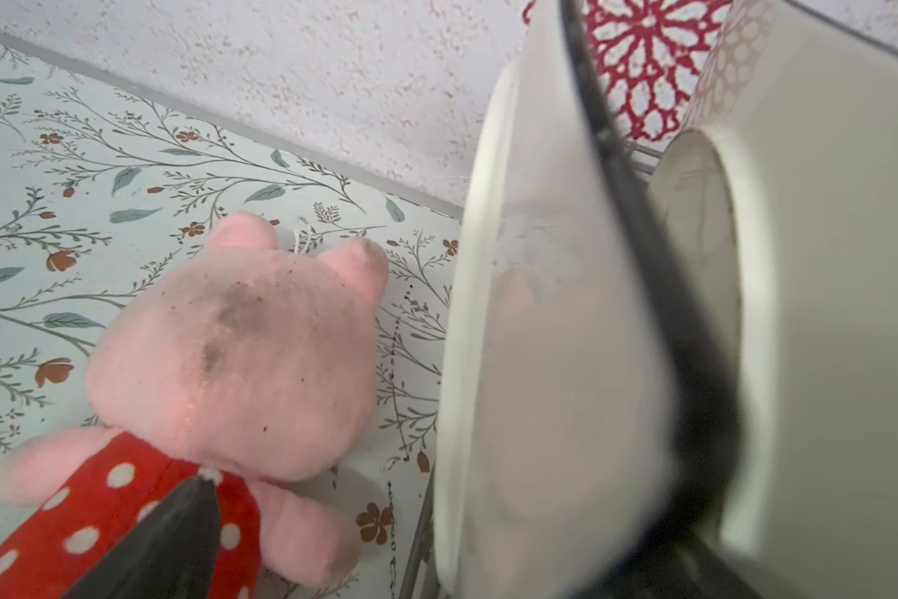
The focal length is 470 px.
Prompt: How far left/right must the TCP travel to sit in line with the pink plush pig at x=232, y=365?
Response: left 6.3 centimeters

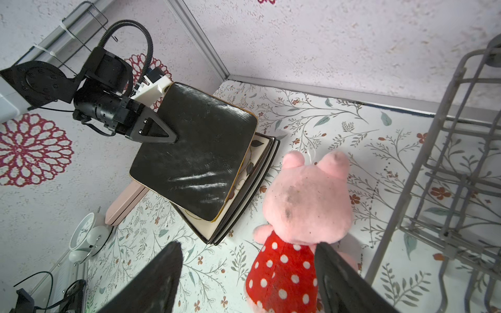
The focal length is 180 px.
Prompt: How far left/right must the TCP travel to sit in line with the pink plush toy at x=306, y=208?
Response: right 6.9 centimeters

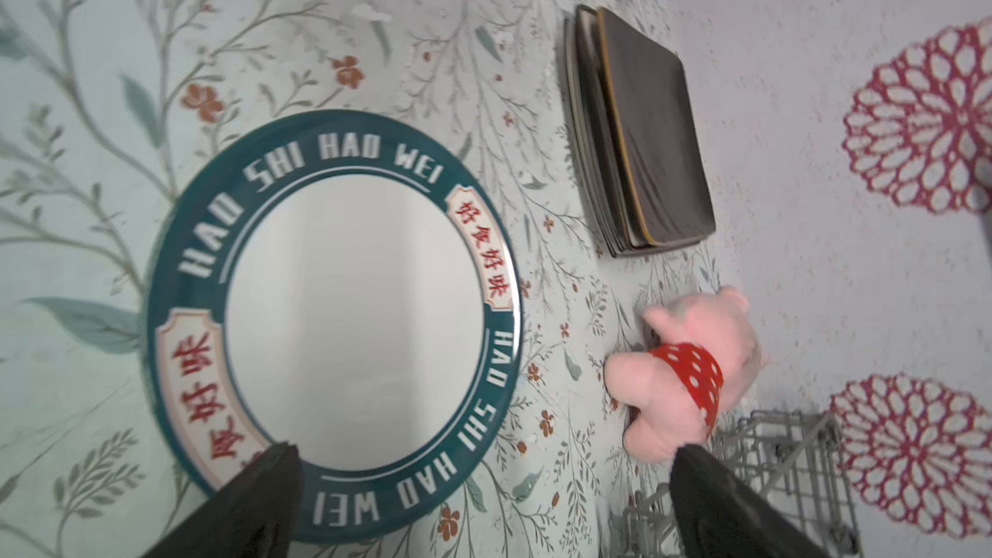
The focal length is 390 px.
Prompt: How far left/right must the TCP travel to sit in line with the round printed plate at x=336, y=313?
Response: left 7.2 centimeters

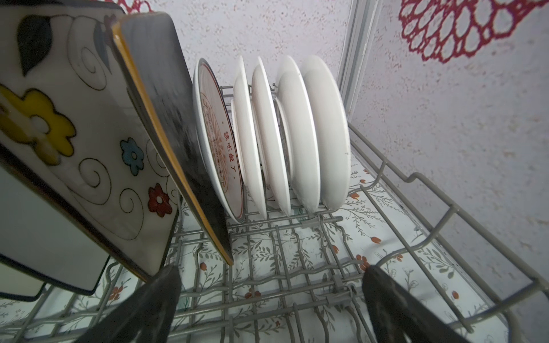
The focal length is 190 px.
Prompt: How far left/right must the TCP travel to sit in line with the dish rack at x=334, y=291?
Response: right 6.5 centimeters

